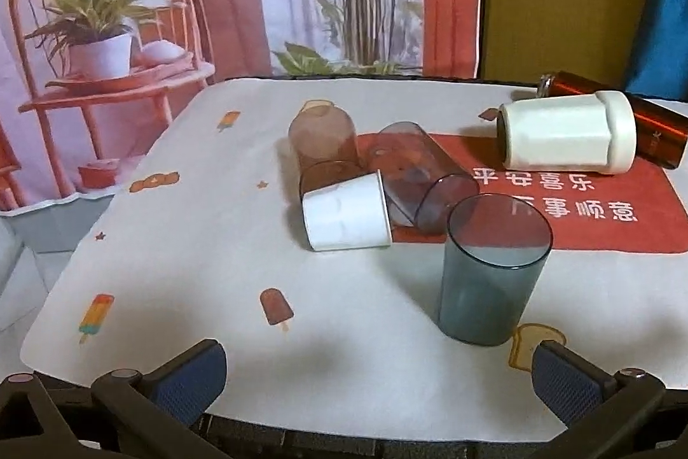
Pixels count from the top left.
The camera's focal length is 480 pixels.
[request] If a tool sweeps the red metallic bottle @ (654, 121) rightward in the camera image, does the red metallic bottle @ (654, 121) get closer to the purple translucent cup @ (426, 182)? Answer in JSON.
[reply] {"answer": "no"}
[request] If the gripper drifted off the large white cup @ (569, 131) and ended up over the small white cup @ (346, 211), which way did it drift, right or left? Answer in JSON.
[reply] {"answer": "left"}
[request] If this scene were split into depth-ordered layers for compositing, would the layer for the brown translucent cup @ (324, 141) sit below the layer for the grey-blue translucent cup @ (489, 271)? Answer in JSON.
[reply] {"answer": "yes"}
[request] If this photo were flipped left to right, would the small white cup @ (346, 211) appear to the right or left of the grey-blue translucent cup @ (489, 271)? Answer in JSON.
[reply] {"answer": "right"}
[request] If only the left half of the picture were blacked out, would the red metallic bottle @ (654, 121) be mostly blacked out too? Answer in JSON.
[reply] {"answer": "no"}
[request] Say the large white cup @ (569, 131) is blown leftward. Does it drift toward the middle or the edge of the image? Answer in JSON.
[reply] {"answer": "the middle"}
